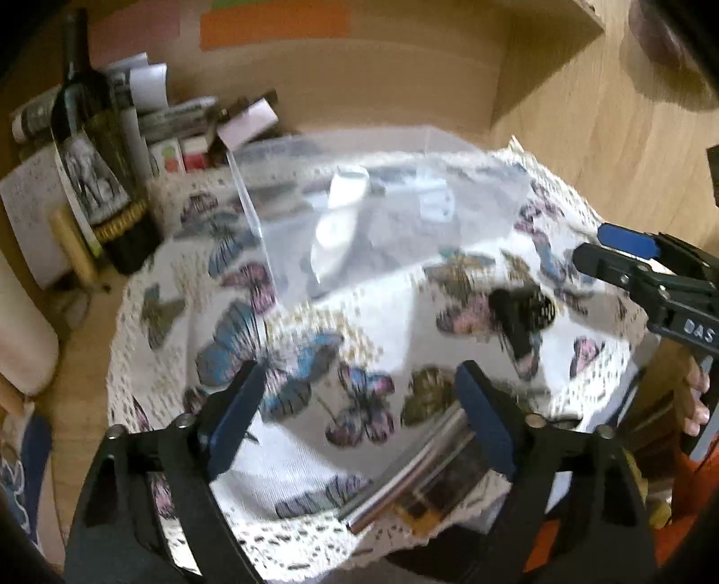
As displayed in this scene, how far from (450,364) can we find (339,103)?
391 millimetres

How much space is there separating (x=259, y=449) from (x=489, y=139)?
625 mm

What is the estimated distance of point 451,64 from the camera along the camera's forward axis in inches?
13.43

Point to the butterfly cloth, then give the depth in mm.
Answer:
[315, 342], 175 mm

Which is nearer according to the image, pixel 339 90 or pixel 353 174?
pixel 353 174

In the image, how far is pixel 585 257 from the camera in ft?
0.406

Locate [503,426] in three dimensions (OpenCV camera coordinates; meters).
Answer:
(0.042, 0.039, 0.065)

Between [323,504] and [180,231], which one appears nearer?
[323,504]

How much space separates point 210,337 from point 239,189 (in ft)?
0.335

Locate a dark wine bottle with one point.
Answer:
(90,148)

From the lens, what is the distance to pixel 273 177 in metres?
0.300

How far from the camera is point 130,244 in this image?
19.8 centimetres

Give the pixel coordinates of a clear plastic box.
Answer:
[360,207]

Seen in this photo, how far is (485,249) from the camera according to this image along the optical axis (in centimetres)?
25.2

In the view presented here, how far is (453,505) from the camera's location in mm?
105

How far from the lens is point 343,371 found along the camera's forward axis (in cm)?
16.3

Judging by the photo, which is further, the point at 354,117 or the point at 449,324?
the point at 354,117

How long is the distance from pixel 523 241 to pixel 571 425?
0.208 m

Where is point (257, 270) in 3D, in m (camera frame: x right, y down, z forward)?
(-0.083, -0.016, 0.214)

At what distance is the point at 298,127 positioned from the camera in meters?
0.359
